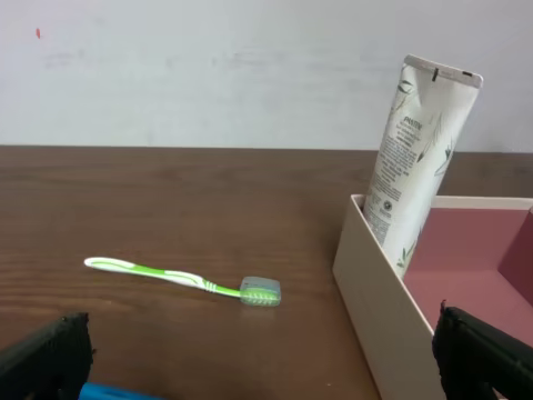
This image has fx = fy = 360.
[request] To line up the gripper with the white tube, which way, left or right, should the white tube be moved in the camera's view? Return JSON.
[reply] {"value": "left"}
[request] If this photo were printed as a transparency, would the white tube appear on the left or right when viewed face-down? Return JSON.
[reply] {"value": "left"}
